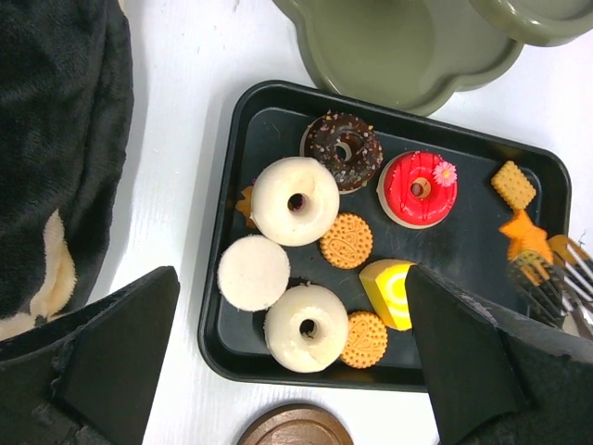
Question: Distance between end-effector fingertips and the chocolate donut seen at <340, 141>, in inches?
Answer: 8.3 inches.

